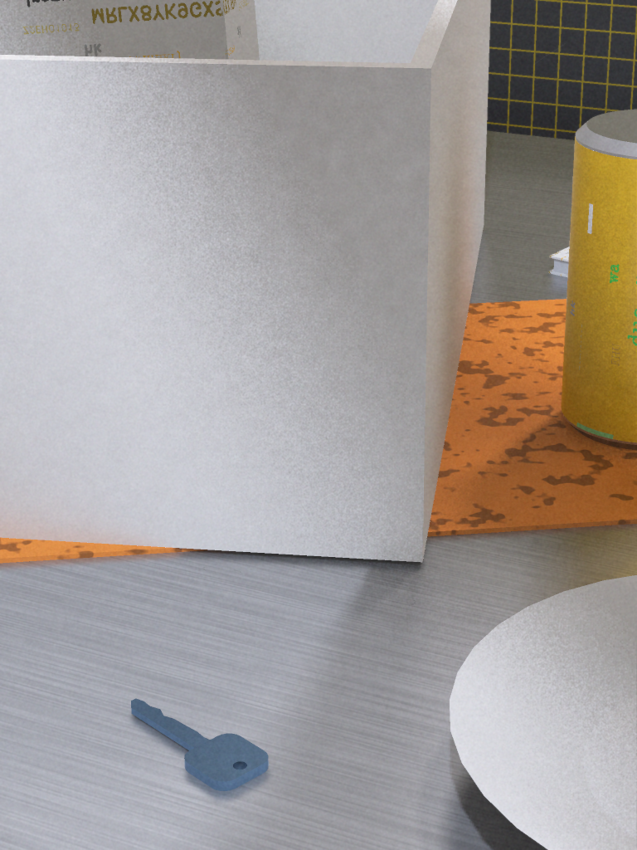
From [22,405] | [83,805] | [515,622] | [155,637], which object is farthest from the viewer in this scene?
[22,405]

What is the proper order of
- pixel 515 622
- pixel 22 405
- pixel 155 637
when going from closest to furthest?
pixel 515 622, pixel 155 637, pixel 22 405

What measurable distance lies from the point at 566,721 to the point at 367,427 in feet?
0.43

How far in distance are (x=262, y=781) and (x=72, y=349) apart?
17.4 centimetres

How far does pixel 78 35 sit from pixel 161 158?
0.389 ft

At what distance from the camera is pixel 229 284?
0.57 m

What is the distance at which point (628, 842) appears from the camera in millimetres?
446

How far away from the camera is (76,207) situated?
1.849 feet

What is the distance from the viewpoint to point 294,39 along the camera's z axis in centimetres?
92.7

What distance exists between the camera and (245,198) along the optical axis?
1.818 ft

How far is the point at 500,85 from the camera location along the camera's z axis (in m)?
1.21

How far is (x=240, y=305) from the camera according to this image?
56.9 centimetres

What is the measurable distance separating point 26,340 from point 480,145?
36.1 centimetres

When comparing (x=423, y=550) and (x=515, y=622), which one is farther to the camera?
(x=423, y=550)

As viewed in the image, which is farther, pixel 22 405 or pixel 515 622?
pixel 22 405

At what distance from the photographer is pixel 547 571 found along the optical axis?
0.59 meters

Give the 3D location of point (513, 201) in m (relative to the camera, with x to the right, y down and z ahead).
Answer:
(0.114, -0.130, 1.008)

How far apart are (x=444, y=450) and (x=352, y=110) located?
0.18 m

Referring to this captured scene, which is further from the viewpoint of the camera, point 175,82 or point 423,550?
point 423,550

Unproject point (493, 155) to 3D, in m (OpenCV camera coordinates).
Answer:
(0.111, -0.171, 1.104)

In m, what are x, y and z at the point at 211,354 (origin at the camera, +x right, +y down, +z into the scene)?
(-0.036, -0.023, 0.577)

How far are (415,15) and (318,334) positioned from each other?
0.39 metres

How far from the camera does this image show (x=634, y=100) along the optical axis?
1.17 metres
